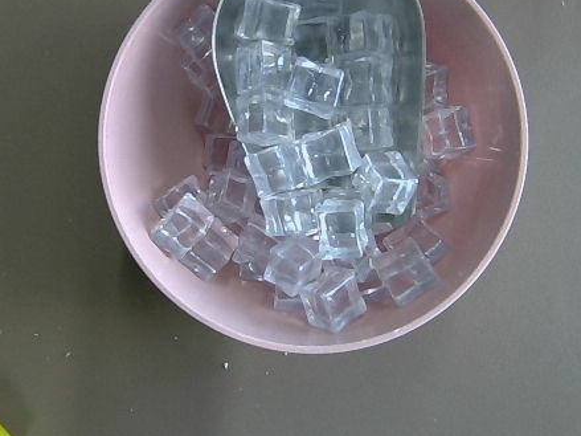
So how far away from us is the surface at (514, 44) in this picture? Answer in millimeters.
399 mm
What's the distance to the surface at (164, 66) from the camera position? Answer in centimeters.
32.8 cm
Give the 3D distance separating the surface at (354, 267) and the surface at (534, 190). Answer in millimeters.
155 mm
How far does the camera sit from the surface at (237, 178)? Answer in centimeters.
33.6 cm
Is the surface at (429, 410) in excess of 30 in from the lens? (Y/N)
N
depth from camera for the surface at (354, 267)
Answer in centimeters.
31.2 cm
